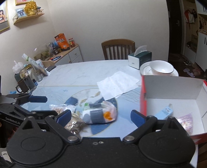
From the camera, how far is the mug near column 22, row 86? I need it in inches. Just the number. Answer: 22.7
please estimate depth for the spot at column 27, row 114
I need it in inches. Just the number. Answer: 4.9
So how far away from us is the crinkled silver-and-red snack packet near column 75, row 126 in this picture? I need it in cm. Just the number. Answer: 28.1
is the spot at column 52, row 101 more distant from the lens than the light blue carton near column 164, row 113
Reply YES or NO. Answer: YES
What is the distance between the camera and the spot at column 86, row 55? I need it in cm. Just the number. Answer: 141.7
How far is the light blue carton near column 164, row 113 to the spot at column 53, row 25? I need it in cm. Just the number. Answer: 169.7
